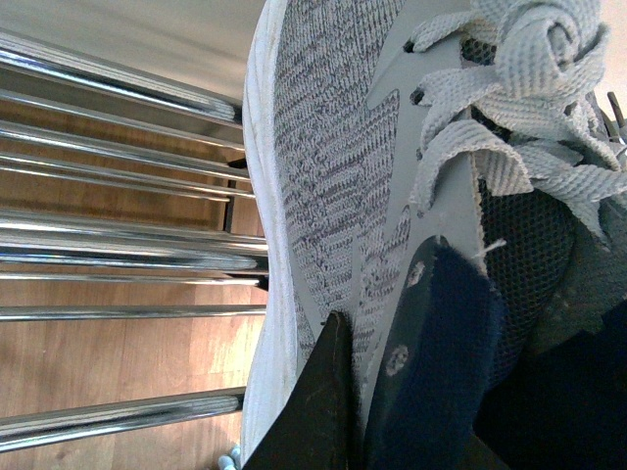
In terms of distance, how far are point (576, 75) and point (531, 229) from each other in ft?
0.11

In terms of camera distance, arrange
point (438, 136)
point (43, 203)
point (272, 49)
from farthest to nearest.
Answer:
point (43, 203) → point (272, 49) → point (438, 136)

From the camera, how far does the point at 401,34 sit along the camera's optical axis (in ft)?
0.30

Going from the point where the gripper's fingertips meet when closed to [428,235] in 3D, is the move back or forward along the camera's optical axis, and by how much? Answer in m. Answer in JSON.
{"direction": "back", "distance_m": 0.034}

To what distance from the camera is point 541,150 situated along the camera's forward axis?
0.263 ft

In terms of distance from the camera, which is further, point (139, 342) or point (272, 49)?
point (139, 342)

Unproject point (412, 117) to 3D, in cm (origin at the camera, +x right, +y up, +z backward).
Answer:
(2.1, 2.6, -8.1)

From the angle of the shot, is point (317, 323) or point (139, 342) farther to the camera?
point (139, 342)

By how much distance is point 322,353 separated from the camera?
74 millimetres

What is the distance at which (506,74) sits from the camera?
0.07m

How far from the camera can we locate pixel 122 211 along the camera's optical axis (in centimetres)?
62.8

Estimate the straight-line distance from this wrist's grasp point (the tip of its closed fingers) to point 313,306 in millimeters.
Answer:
10

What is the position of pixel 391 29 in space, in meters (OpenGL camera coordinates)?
(0.019, 0.051, -0.094)

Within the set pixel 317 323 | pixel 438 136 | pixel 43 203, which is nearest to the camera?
pixel 438 136

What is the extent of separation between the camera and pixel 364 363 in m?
0.07

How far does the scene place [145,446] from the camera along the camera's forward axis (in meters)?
0.67

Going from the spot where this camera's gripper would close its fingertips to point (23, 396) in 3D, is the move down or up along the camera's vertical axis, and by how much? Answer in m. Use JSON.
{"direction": "down", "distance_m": 0.212}

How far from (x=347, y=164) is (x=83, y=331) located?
0.67m

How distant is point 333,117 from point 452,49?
0.112 ft

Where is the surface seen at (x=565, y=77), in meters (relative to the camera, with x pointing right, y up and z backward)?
(0.046, 0.030, -0.071)

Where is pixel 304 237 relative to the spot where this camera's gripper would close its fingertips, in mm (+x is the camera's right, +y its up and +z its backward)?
(-12, 22, -7)

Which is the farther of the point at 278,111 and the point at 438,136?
the point at 278,111

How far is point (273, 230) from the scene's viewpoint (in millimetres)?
121

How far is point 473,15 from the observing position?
0.08 metres

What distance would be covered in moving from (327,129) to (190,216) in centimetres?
61.9

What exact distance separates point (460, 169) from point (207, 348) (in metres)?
0.74

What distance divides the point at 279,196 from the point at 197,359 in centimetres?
68.7
